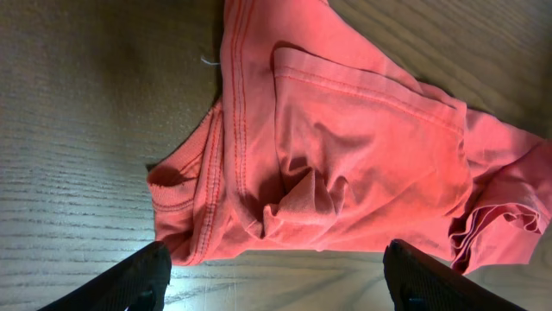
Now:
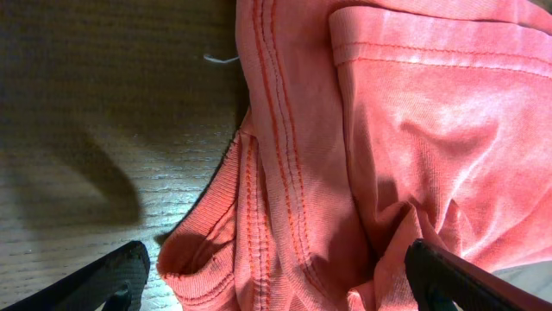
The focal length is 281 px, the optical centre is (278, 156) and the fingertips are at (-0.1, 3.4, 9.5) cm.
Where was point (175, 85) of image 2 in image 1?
[179, 72]
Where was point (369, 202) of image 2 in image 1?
[285, 162]
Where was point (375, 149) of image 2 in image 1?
[295, 132]
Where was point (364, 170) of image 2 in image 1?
[285, 143]
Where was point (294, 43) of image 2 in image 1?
[252, 61]
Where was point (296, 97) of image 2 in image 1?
[249, 91]
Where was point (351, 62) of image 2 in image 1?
[284, 77]
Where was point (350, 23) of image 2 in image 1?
[286, 56]
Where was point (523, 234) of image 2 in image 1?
[390, 211]
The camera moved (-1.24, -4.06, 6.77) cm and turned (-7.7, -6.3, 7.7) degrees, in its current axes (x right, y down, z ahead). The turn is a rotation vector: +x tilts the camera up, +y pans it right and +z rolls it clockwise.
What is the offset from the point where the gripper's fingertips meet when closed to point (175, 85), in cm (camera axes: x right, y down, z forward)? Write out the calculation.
In image 1: (179, 72)
Lens distortion: small
Corrected for the turn = (179, 72) rotated by (7.7, 6.3, -7.7) degrees = (196, 45)
Parallax in y = 45 - 85 = -40 px
Pixels from centre = 45 - 156 = -111 px
Depth = (focal length * move down - pixels from centre * move ahead) / parallax = (281 * (-4.06) - (-111) * 6.77) / (-40) = (-1140.86 - (-751.47)) / (-40) = -389.39 / (-40) = 9.7 cm
Right of the camera = (x - centre x) * depth / focal length = (175 - 278) * 9.7 / 281 = -3.6 cm
Down from the camera = (y - centre y) * depth / focal length = (85 - 156) * 9.7 / 281 = -2.5 cm
From the fingertips = (right, down, depth) - fingertips = (-3.6, -2.5, 9.7) - (-0.1, 3.4, 9.5) = (-3.5, -5.9, 0.2) cm
Would closing now pinch that exact spot? no
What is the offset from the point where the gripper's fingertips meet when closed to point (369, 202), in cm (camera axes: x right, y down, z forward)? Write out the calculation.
In image 1: (285, 162)
Lens distortion: small
Corrected for the turn = (285, 162) rotated by (7.7, 6.3, -7.7) degrees = (314, 121)
Parallax in y = 121 - 202 = -81 px
Pixels from centre = 121 - 156 = -35 px
Depth = (focal length * move down - pixels from centre * move ahead) / parallax = (281 * (-4.06) - (-35) * 6.77) / (-81) = (-1140.86 - (-236.95)) / (-81) = -903.91 / (-81) = 11.2 cm
Right of the camera = (x - centre x) * depth / focal length = (369 - 278) * 11.2 / 281 = 3.6 cm
Down from the camera = (y - centre y) * depth / focal length = (202 - 156) * 11.2 / 281 = 1.8 cm
From the fingertips = (right, down, depth) - fingertips = (3.6, 1.8, 11.2) - (-0.1, 3.4, 9.5) = (3.7, -1.6, 1.7) cm
Would closing now pinch that exact spot? no
